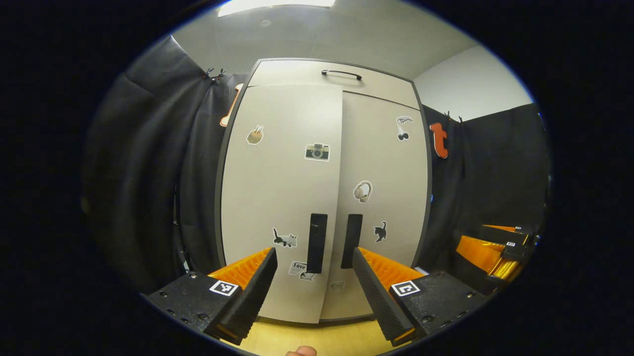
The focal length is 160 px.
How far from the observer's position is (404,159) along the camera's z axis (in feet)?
1.01

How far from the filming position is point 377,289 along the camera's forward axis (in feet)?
0.23

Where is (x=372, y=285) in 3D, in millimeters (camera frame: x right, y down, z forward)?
(37, 79, 80)

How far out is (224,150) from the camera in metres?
0.29

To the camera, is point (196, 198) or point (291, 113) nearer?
point (291, 113)

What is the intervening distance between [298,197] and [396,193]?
203mm

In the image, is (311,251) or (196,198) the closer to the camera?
(311,251)

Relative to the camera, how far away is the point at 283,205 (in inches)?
10.68

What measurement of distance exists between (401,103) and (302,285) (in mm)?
540

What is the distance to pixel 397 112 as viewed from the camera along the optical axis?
32.0cm

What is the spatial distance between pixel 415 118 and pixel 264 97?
368 mm

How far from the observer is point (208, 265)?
59.1cm

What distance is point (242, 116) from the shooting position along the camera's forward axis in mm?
290

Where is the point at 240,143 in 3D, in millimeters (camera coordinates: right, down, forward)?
(-152, -86, 284)

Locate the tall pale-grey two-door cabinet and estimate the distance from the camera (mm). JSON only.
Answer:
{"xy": [342, 79], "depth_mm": 350}

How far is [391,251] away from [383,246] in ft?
0.09

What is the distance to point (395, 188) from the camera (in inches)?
12.01
